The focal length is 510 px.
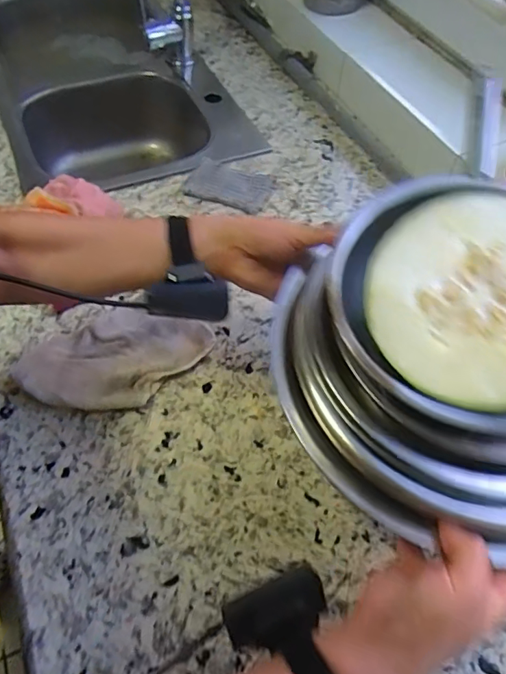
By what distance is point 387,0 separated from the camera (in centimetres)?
89.3

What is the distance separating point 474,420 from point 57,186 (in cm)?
57.1

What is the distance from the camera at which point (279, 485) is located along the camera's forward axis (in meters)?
0.487

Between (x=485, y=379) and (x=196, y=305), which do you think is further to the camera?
(x=196, y=305)

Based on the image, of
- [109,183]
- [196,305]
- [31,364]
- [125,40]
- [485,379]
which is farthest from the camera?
[125,40]

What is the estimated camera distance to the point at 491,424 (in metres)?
0.322

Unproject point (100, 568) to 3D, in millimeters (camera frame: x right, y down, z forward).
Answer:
(-132, 200, 436)

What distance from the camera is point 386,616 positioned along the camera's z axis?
309 mm

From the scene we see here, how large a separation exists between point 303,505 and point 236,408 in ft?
0.390

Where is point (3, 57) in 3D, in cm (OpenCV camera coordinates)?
(-49.2, -54.9, 99.4)

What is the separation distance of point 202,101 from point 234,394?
565mm

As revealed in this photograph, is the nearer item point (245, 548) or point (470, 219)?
point (470, 219)

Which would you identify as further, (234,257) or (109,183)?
(109,183)

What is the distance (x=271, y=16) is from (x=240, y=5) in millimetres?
75

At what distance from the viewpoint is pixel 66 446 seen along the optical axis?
0.500 meters

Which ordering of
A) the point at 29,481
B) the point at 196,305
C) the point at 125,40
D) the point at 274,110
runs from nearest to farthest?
the point at 196,305
the point at 29,481
the point at 274,110
the point at 125,40

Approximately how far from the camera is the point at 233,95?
34.81 inches

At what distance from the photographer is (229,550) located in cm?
45.1

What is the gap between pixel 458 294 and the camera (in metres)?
0.337

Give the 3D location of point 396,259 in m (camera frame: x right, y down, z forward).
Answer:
(0.098, -0.053, 0.355)

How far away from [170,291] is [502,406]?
0.260 m

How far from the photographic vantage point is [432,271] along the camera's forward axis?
1.133 ft

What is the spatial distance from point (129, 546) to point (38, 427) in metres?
0.155
